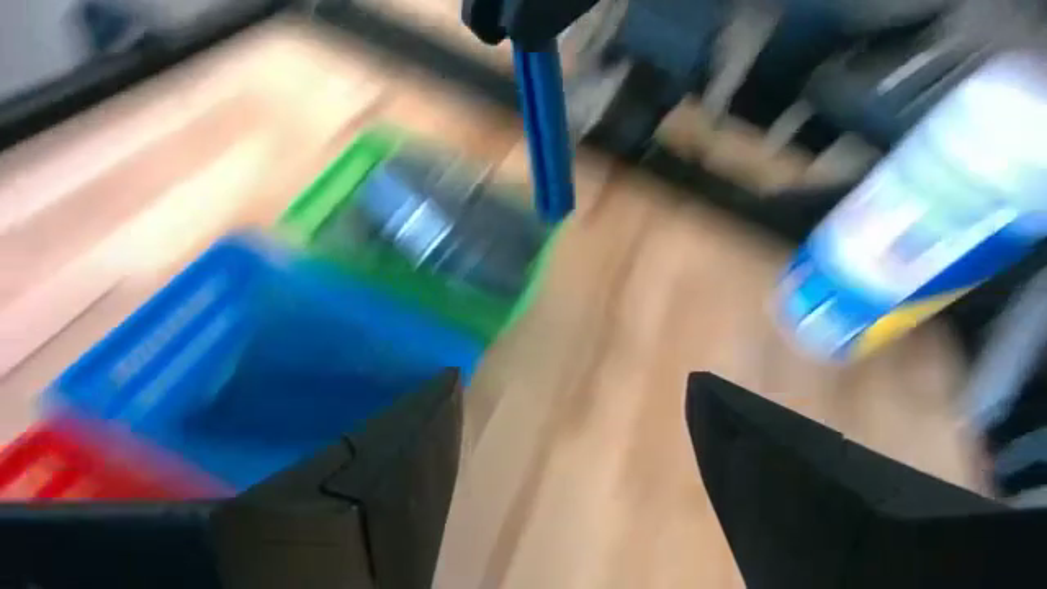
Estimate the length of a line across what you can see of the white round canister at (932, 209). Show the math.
Real span ≈ 10.7 cm
Edges: (882, 160), (996, 273)
Span in pixels = √((996 - 882)² + (273 - 160)²) = 161 px
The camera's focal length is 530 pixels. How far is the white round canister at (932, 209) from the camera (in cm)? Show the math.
Distance = focal length × real span / span in pixels = 530 × 10.7 / 161 = 35.2 cm
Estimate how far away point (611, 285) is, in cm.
44.6
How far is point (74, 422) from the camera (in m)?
0.23
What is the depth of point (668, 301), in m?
0.45
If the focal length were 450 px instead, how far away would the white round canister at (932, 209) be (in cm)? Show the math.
Distance = focal length × real span / span in pixels = 450 × 10.7 / 161 = 29.9 cm
